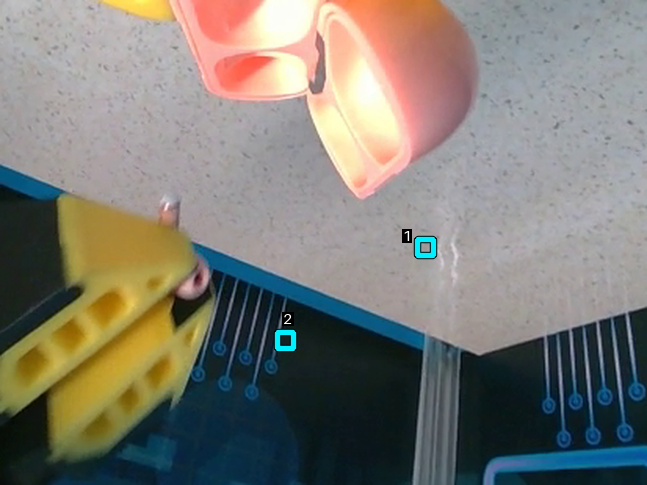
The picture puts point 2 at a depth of 810 millimetres.
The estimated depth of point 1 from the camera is 641 millimetres.
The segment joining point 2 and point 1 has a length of 259 millimetres.
